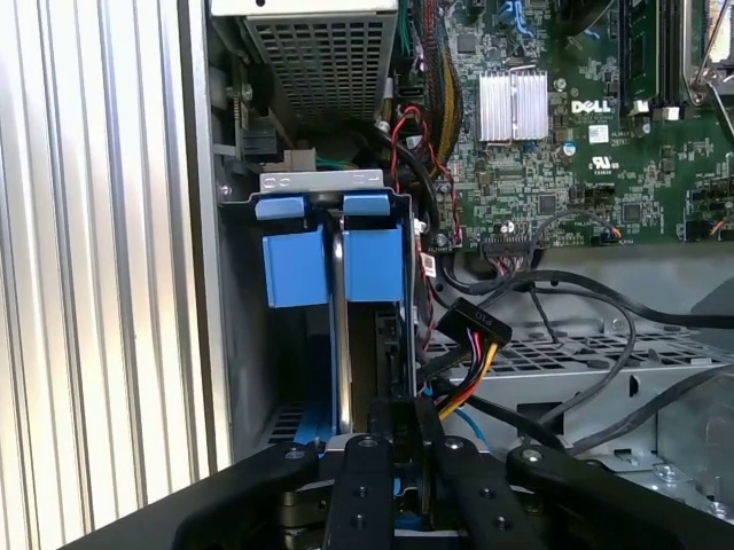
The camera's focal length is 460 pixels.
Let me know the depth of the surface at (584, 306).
around 12.4 in
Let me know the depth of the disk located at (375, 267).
around 6.5 in
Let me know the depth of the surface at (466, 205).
around 11.7 in
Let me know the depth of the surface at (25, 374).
around 12.6 in
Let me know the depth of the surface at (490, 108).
around 11.4 in
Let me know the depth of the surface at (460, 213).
around 11.7 in
